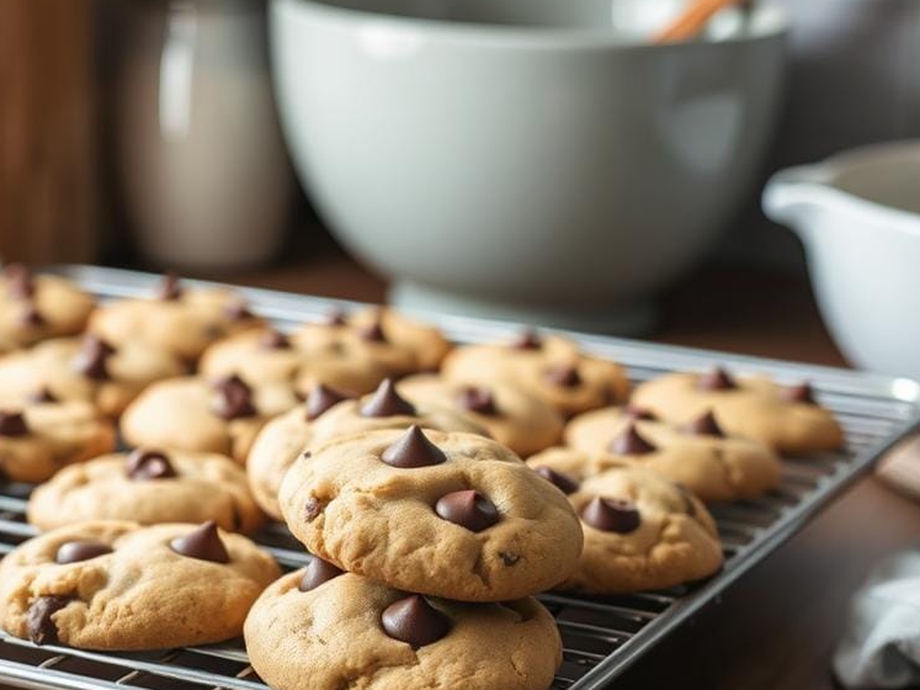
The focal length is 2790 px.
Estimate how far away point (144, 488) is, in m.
0.92
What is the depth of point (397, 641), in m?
0.79
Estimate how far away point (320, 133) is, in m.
1.19
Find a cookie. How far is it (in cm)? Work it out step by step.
Location: (397, 649)
Endpoints: (245, 635), (557, 665)
Span in the image = √((557 - 245)² + (665 - 635)²) = 313 px
Actual span ≈ 8.9 cm
Depth = focal length × actual span / span in the image = 2790 × 8.9 / 313 = 79.3 cm
